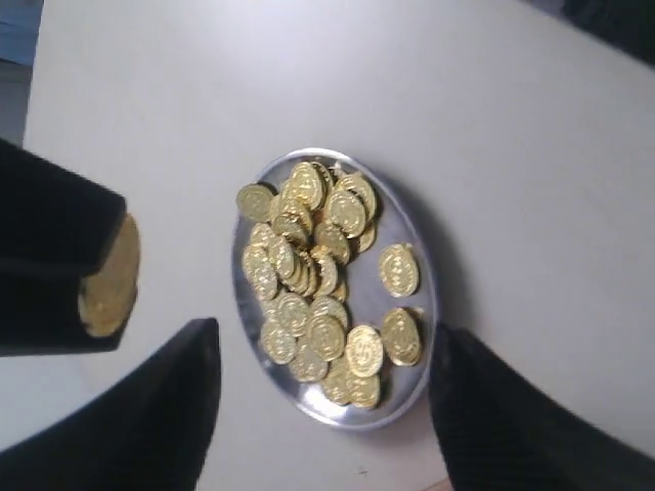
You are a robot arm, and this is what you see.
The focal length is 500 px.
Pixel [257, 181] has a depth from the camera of 39.6cm.
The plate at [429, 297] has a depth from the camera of 30.7cm.
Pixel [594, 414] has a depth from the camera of 25.2cm.
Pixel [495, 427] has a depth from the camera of 8.1cm.
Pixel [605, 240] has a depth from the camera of 24.0cm.
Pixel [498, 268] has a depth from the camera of 27.8cm.
